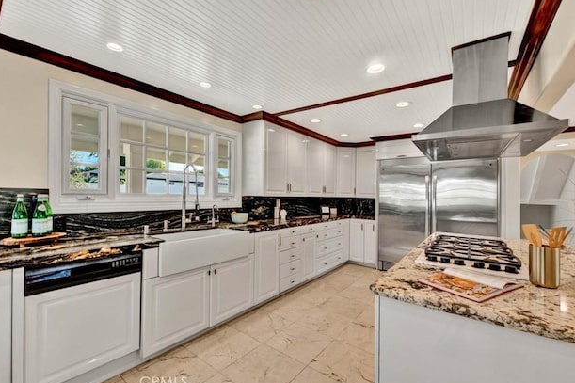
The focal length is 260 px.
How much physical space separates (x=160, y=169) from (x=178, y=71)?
106 cm

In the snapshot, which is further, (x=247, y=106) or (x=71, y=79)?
(x=247, y=106)

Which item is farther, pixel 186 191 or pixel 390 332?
pixel 186 191

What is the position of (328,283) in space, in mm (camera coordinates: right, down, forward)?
(603, 1337, 3761)

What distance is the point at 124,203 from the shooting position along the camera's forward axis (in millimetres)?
2458

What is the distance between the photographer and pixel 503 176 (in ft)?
11.5

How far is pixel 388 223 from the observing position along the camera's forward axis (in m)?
4.36

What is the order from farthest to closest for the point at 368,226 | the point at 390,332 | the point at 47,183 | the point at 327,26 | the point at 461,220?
the point at 368,226 > the point at 461,220 > the point at 47,183 > the point at 327,26 > the point at 390,332

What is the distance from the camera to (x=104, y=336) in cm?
172

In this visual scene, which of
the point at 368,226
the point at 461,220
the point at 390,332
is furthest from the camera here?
the point at 368,226

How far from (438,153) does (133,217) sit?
2899mm

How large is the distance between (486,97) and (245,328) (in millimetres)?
2735

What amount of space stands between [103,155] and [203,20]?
1.56 meters

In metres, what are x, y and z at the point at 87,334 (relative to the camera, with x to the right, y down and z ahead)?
(-1.27, 0.91, 1.65)

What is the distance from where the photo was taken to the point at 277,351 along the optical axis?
6.98ft

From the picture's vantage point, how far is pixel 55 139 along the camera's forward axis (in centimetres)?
204

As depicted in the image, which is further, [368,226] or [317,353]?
[368,226]

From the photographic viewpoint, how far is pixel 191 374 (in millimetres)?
1847

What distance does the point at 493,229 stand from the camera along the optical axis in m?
3.56

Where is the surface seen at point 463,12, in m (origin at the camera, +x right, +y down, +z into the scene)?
(1.01, -1.03, 1.48)

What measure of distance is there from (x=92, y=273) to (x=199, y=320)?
0.97 meters

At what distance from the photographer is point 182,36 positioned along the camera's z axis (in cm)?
176

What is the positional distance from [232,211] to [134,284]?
1.70 m
